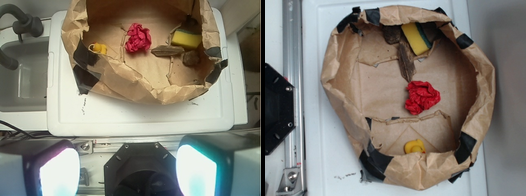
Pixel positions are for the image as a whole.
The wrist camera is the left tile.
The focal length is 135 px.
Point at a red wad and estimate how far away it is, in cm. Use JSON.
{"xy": [137, 37], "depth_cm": 26.8}
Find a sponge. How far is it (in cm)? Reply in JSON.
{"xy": [186, 39], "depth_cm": 26.6}
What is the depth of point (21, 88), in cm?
30.9
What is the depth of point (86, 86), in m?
0.253
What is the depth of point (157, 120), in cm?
28.4
